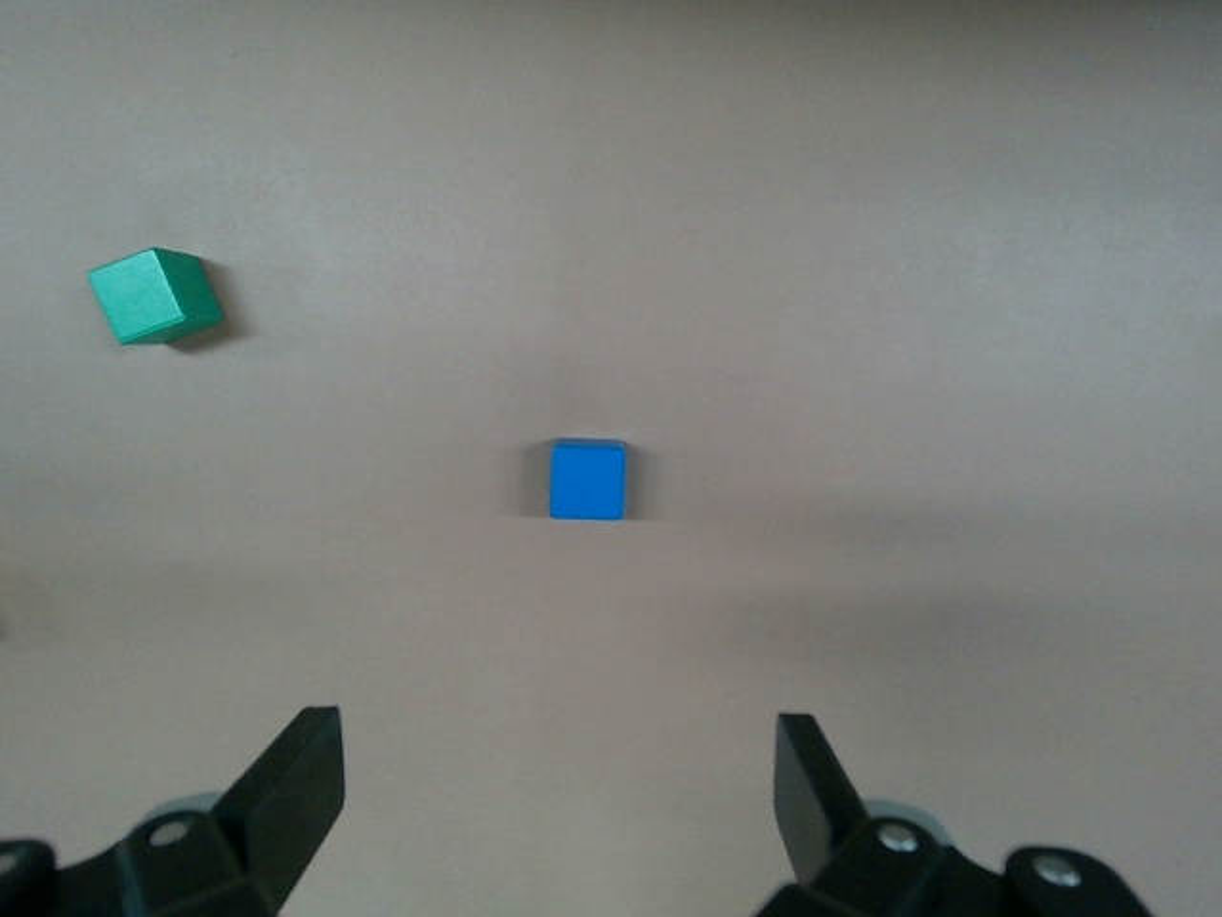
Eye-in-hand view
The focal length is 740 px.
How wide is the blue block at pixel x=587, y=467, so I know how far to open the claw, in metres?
Looks like 0.049 metres.
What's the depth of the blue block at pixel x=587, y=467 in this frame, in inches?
19.3 inches or so.
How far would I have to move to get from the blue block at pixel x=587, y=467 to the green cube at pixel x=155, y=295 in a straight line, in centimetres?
Just about 29.9 centimetres.
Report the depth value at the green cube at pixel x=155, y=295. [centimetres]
Depth: 47.1 centimetres.
